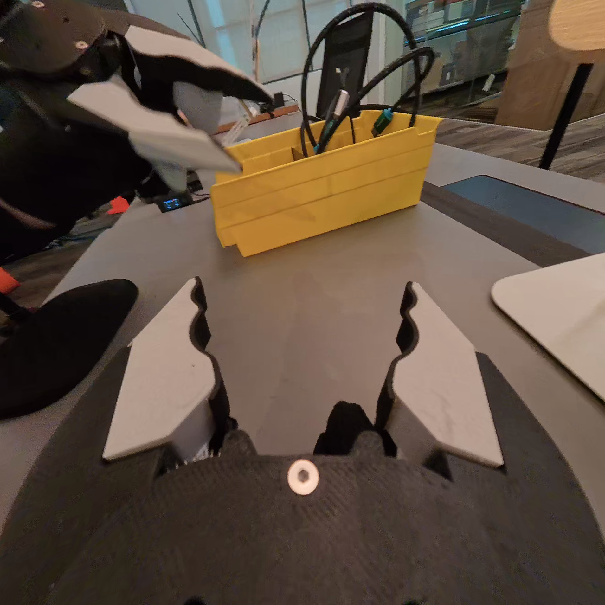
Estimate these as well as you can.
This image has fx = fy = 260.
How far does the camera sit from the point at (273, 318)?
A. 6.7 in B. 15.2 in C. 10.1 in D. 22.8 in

C.

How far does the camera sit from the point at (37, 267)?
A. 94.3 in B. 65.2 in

A.

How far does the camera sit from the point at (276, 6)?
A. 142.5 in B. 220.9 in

A.

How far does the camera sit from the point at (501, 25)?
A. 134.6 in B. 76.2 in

A.

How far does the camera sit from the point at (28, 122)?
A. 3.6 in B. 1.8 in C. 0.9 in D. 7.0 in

D.

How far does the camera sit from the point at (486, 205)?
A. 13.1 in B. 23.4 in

A.

